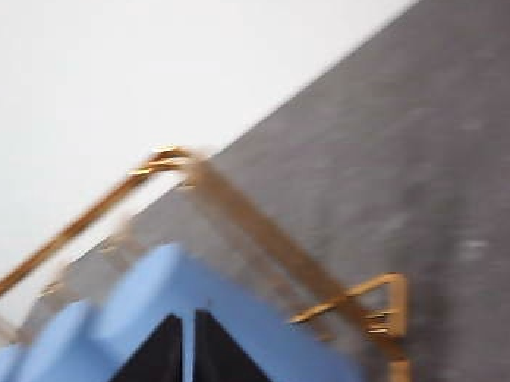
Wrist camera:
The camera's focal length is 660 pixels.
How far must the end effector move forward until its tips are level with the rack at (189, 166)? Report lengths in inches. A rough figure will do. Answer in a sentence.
Measured along the approach axis, the fingertips are short of the rack at (189, 166) by 8 in.
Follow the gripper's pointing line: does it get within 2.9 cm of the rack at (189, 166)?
No
